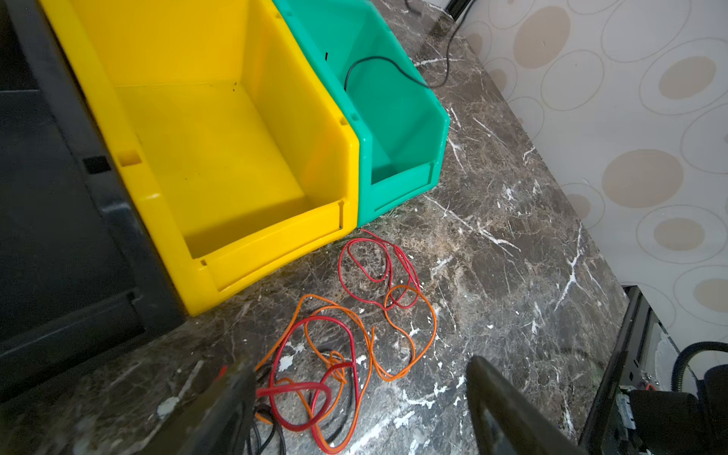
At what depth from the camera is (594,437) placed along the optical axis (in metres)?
0.28

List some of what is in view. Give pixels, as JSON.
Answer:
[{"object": "thin black cable", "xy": [378, 57]}, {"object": "black strand", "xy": [276, 429]}]

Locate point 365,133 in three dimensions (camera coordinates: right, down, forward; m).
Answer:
(0.003, -0.060, 0.173)

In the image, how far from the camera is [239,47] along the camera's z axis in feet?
0.69

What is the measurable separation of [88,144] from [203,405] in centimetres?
9.9

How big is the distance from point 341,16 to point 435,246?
0.23 m

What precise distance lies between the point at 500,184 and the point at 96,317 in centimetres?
46.0

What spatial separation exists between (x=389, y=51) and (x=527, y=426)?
0.936ft

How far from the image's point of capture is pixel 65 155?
9.5 cm

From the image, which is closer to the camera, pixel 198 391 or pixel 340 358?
pixel 198 391

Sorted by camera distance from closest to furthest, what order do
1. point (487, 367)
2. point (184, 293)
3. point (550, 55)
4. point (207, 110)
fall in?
point (487, 367) → point (184, 293) → point (207, 110) → point (550, 55)

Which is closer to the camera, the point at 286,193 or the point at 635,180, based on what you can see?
the point at 286,193

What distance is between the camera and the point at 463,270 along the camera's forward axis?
0.946ft

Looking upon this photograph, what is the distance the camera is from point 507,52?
0.60m

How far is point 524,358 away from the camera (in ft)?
0.92

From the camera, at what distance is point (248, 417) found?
88mm

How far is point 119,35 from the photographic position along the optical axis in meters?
0.16

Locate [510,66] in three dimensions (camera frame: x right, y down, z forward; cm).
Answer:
(35.5, -35.5, 60.2)
